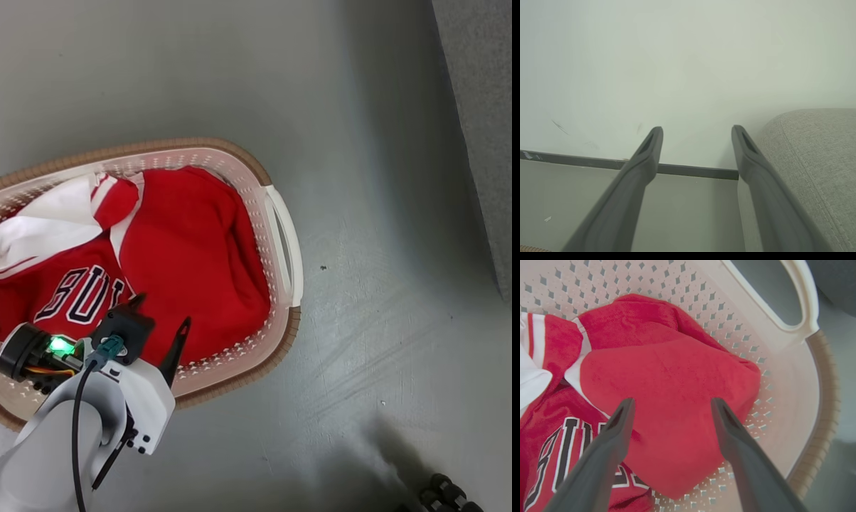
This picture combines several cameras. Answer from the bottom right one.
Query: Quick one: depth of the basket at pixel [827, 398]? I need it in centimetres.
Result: 12.1
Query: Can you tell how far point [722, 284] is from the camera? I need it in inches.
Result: 5.7
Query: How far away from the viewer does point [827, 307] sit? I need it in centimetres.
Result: 32.5
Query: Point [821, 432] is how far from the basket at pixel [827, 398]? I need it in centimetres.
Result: 2.2
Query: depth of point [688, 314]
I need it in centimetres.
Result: 18.2
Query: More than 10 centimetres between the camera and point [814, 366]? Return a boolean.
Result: True
